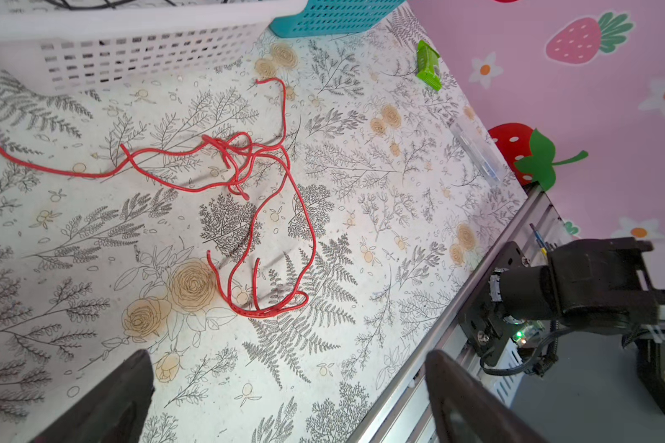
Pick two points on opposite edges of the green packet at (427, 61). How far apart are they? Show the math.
Actual size ~ 7.6 cm
Opposite edges: (426, 43), (429, 85)
Apparent size = sqrt((429 - 426)**2 + (85 - 43)**2) = 42 px
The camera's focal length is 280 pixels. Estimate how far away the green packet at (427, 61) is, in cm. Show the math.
Distance = focal length * actual size / apparent size = 280 * 7.6 / 42 = 50.7 cm
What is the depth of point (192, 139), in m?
0.272
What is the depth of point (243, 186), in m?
0.280
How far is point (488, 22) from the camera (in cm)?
52.0
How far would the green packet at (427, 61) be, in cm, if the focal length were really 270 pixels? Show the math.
Distance = focal length * actual size / apparent size = 270 * 7.6 / 42 = 48.9 cm
